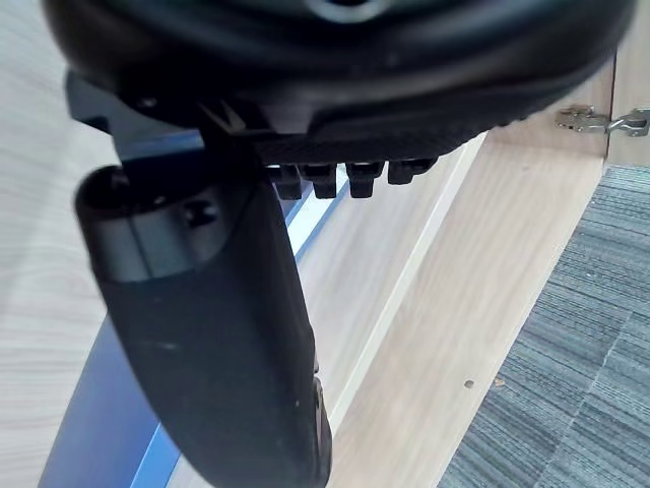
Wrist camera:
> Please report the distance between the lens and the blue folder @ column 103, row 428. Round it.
The depth is 0.32 meters.
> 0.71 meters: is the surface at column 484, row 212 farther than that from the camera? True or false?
False
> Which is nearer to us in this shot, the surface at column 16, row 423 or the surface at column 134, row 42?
The surface at column 134, row 42, it seems.
